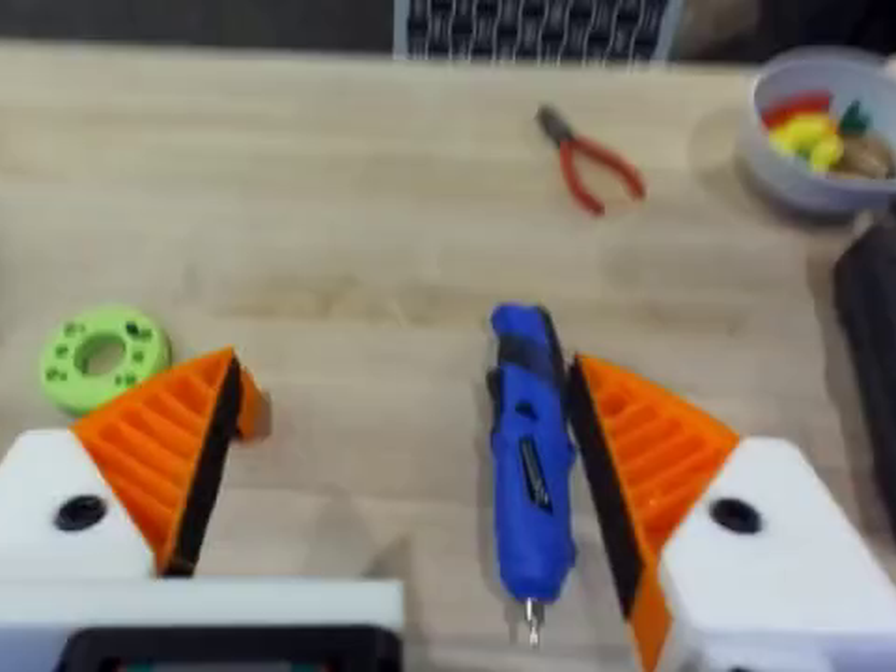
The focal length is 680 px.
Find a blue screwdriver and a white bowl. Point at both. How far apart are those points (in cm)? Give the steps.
Blue screwdriver: at (532, 445), depth ~ 42.8 cm
White bowl: at (839, 71), depth ~ 57.5 cm
Gap across the image ~ 40.9 cm
Depth gap = 57.5 - 42.8 = 14.7 cm
Distance = sqrt(gap across the image**2 + depth gap**2) = sqrt(40.9**2 + 14.7**2) = 43.5 cm
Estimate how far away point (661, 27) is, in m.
1.510
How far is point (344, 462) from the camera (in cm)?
47.0
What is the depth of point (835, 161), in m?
0.535
